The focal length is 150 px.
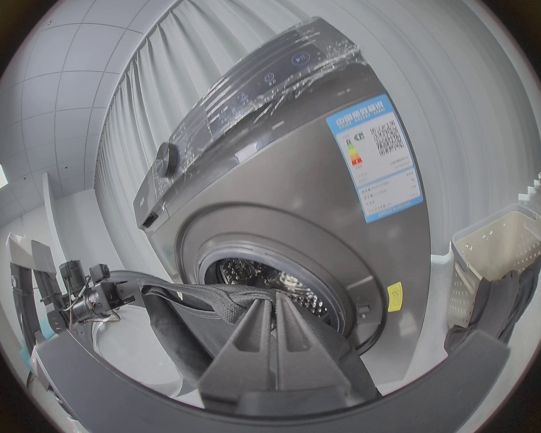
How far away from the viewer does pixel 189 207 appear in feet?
0.754

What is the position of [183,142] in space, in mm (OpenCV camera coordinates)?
(-133, -112, 192)

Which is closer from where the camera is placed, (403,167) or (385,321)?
(403,167)

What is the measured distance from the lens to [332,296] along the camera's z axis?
0.190m

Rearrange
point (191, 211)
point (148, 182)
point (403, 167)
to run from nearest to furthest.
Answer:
point (403, 167) < point (191, 211) < point (148, 182)

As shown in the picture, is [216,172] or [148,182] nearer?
[216,172]

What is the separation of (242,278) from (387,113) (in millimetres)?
673

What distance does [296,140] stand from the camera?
13.8 centimetres

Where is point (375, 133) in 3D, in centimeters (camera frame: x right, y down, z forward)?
(9.7, -7.7, 10.8)

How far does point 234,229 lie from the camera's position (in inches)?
8.77

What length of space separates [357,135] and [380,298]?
207 millimetres

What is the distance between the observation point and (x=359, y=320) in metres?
0.187

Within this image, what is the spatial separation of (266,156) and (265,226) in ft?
0.293

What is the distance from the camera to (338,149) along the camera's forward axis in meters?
0.127

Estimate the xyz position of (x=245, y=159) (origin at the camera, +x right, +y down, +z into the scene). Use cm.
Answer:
(-2.9, -6.6, 16.4)

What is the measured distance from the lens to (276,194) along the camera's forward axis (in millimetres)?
167

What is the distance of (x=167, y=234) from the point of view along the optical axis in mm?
297

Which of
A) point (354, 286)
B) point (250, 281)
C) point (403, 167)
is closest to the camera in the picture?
point (403, 167)

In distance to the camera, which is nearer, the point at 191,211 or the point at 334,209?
the point at 334,209

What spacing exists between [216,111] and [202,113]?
30 mm

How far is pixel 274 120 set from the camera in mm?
136

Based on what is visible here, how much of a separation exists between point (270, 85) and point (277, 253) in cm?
20.4

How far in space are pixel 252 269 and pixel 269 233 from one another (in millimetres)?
517
